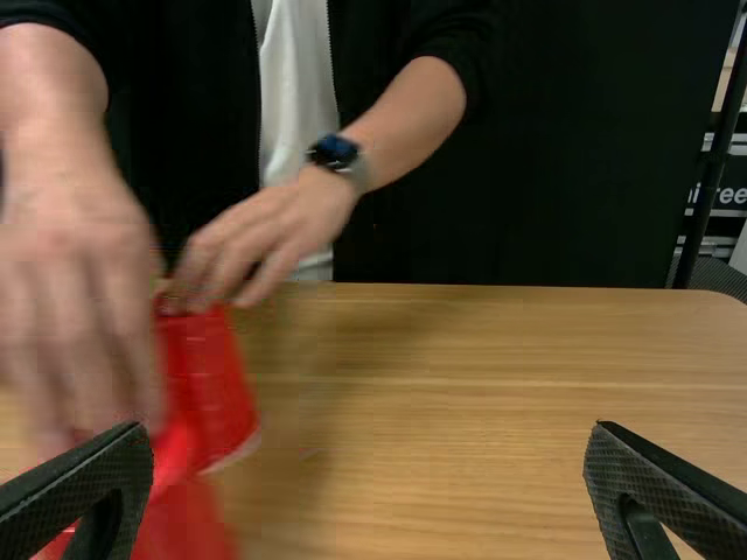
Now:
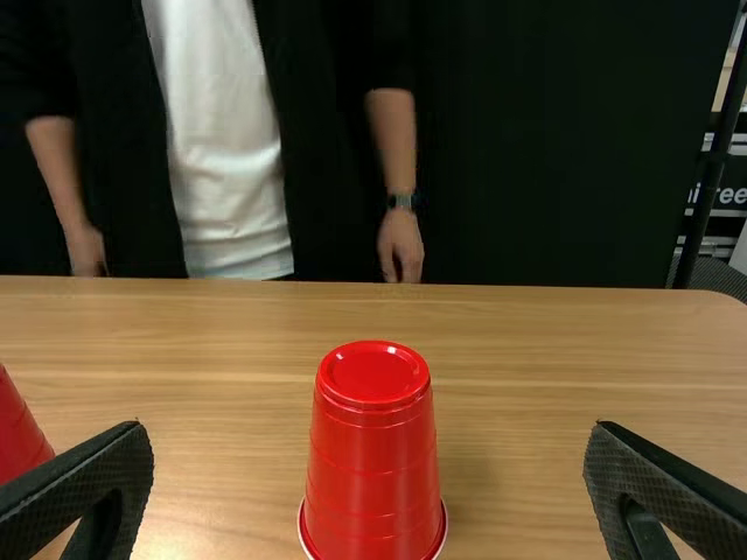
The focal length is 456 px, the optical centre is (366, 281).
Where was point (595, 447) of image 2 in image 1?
on the gripper
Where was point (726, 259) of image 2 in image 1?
[726, 259]
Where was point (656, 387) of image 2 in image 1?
[656, 388]
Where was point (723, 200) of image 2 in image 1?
[723, 200]
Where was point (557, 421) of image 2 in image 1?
[558, 421]
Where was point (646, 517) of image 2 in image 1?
on the gripper
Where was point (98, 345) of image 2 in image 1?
hidden
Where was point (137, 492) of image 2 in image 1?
on the gripper
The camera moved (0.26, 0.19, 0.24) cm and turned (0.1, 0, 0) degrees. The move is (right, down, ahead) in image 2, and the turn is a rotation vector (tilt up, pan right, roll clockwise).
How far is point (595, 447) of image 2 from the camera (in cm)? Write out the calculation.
In image 1: it moves with the camera, so can't triangulate
Depth by eye ≈ 9.1 cm
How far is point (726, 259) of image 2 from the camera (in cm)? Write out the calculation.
In image 1: (726, 259)
Lens distortion: small
Without the rotation = (726, 259) rotated by (-0.1, 0, 0) degrees = (726, 260)
Disparity in y = 260 - 259 = 1 px, too small to triangulate
Depth by eye ≈ 198.8 cm
